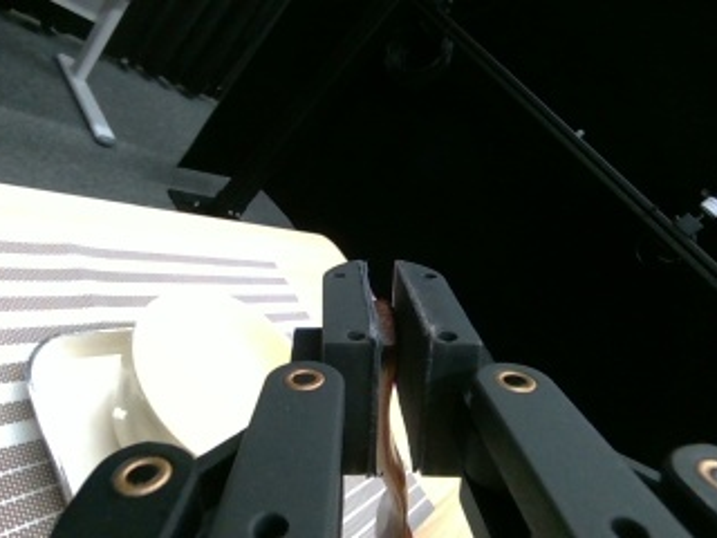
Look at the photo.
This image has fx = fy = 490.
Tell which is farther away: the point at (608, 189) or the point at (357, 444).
the point at (608, 189)
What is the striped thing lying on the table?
A placemat or cloth
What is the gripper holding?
It is holding a thin, brownish object between its jaws.
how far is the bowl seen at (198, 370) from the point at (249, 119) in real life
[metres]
roughly 1.48 meters
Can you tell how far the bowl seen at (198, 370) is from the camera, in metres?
roughly 0.26 meters
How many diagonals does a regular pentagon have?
A regular pentagon has five diagonals.
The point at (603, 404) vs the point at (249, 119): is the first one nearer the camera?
yes
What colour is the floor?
The floor is grey.
